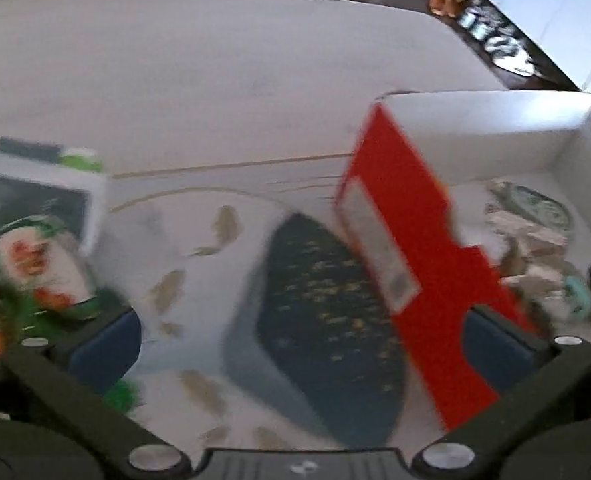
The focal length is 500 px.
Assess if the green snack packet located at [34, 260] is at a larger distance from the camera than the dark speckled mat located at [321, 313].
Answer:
No.
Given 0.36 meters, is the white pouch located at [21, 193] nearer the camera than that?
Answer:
Yes.
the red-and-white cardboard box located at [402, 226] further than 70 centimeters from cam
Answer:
No.
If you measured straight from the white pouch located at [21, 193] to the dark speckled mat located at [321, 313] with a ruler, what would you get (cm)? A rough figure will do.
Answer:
Approx. 21 centimeters.
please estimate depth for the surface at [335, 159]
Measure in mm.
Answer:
Approx. 437 millimeters.
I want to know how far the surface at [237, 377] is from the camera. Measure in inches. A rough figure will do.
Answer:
Approx. 12 inches.
